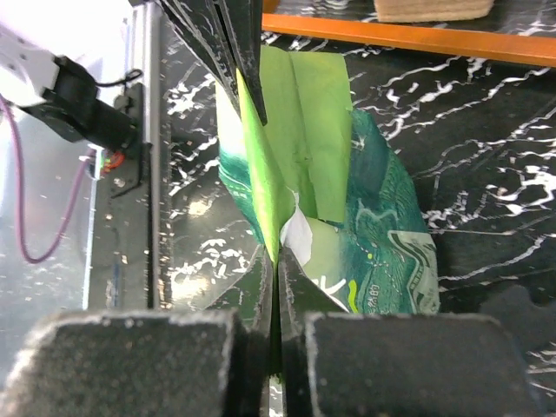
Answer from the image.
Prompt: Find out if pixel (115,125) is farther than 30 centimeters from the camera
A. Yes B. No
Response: A.

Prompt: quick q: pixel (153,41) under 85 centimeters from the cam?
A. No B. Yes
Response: B.

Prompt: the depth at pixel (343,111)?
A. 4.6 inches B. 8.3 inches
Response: B.

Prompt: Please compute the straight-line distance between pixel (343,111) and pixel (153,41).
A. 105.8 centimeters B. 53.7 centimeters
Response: B.

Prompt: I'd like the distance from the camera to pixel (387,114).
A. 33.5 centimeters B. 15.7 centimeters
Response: A.

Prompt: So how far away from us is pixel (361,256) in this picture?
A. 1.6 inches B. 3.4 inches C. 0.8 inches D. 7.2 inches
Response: D.

